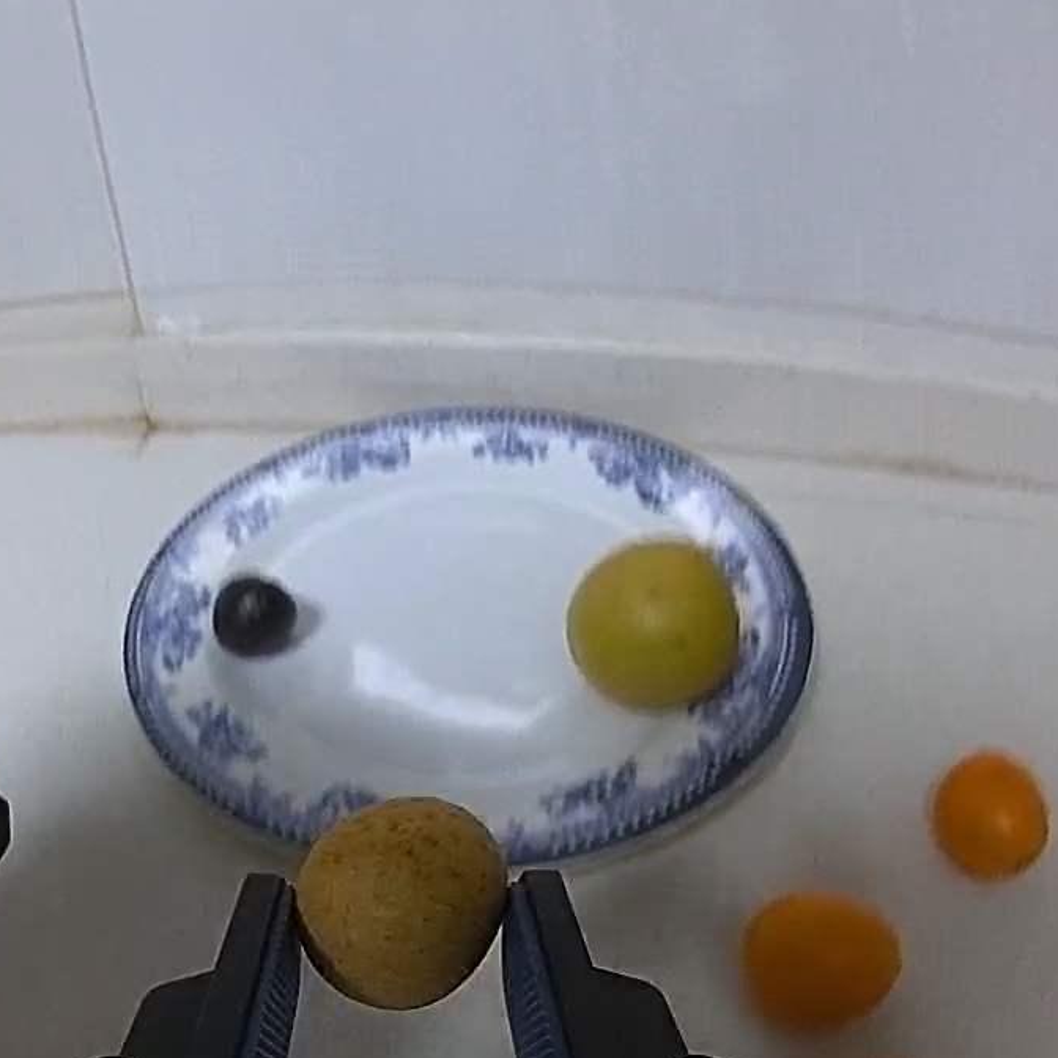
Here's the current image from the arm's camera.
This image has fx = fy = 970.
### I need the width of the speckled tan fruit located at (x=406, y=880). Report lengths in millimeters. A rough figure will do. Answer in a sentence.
From the image, the width of the speckled tan fruit located at (x=406, y=880) is estimated at 26 mm.

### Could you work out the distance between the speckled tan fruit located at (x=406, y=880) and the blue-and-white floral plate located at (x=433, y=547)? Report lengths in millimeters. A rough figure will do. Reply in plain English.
Straight-line distance, the speckled tan fruit located at (x=406, y=880) to the blue-and-white floral plate located at (x=433, y=547): 240 mm.

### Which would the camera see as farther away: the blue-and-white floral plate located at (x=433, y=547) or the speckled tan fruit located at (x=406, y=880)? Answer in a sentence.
Measured from the camera, the farther of the blue-and-white floral plate located at (x=433, y=547) and the speckled tan fruit located at (x=406, y=880) is the blue-and-white floral plate.

